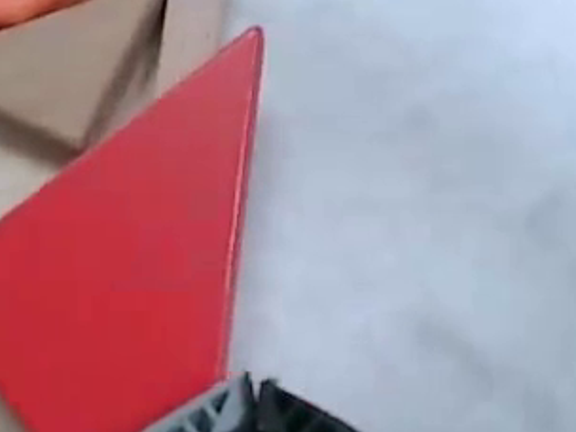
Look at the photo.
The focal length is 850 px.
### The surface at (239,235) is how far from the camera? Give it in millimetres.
145 mm.

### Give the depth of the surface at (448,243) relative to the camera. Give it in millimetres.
157 mm.

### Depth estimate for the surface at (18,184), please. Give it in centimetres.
16.0 cm.

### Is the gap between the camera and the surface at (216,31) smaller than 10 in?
Yep.

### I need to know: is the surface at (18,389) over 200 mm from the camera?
Nope.

